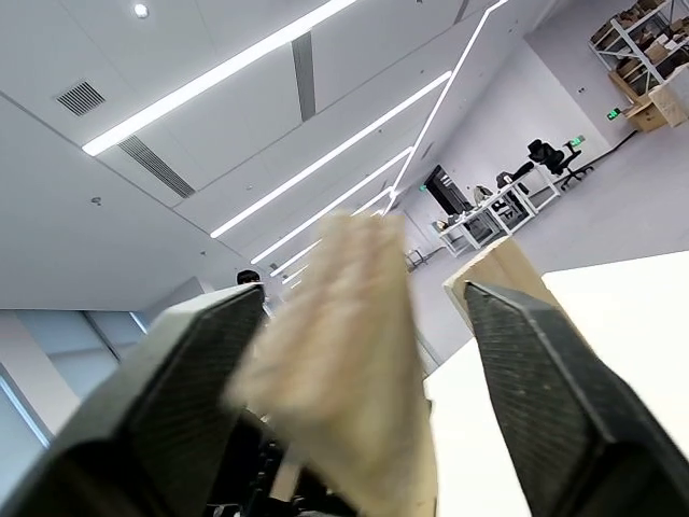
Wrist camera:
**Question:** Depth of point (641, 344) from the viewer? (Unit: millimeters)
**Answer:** Somewhere near 378mm.

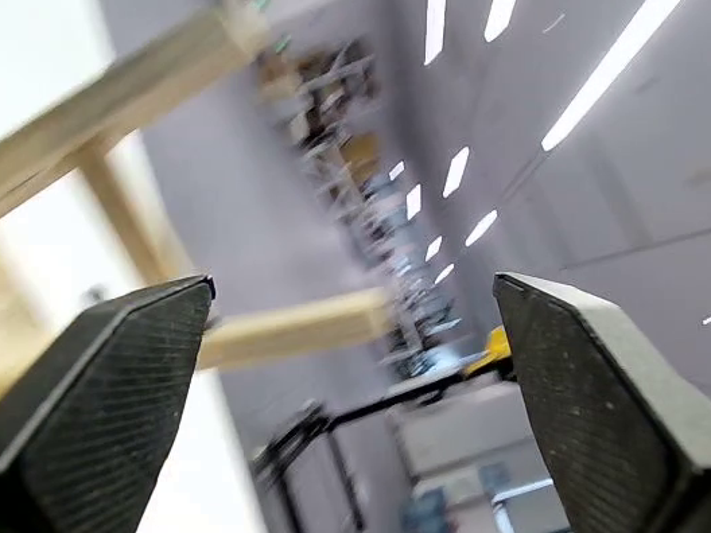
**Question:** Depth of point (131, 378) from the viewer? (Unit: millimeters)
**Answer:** Somewhere near 66mm.

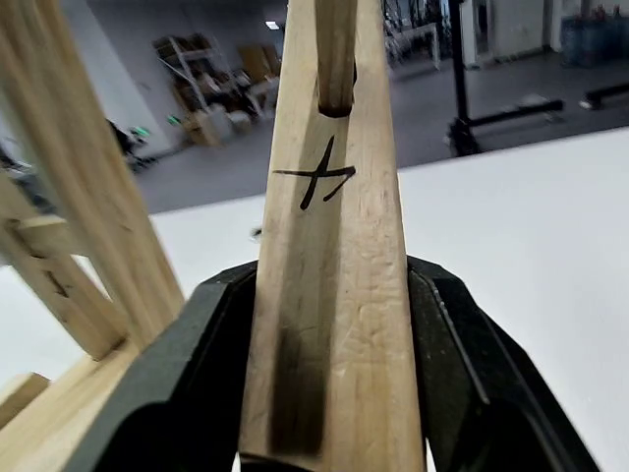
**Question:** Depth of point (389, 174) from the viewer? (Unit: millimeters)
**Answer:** Somewhere near 94mm.

